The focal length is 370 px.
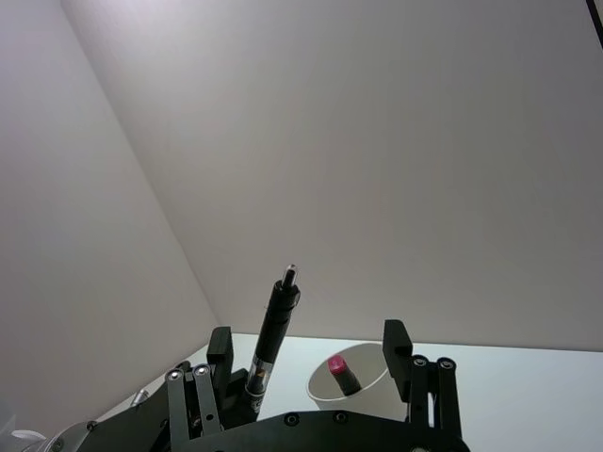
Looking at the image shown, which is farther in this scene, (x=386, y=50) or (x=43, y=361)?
(x=43, y=361)

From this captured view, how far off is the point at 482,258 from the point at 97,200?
2.846ft

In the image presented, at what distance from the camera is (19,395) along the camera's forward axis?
2.492 feet

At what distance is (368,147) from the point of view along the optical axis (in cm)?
48.2

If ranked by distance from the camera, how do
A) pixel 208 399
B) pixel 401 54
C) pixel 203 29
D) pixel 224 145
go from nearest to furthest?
1. pixel 208 399
2. pixel 401 54
3. pixel 203 29
4. pixel 224 145

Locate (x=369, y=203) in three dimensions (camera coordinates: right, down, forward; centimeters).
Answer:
(9.8, -3.2, 51.9)

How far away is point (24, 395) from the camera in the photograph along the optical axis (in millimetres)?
764

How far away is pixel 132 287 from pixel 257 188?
47.8 cm

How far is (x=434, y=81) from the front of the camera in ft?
1.291

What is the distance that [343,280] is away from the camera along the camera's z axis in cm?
62.0

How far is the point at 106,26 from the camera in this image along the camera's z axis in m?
0.825

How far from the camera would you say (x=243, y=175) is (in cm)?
69.5

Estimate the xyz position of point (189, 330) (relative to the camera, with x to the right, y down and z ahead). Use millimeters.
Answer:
(-296, 279, 997)

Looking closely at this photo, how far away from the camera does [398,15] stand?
0.393 metres

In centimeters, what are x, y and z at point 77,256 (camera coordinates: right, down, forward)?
(-52.2, 7.1, 86.6)

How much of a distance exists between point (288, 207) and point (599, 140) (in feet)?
1.408

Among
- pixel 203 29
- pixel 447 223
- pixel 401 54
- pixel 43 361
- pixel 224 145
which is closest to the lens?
pixel 401 54

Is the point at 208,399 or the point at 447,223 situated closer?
the point at 208,399

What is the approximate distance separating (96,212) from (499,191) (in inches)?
34.60

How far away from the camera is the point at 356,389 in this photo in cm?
30.4

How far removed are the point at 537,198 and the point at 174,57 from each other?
648mm

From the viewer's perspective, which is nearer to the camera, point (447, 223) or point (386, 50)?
point (386, 50)

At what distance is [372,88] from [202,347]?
82.9 centimetres
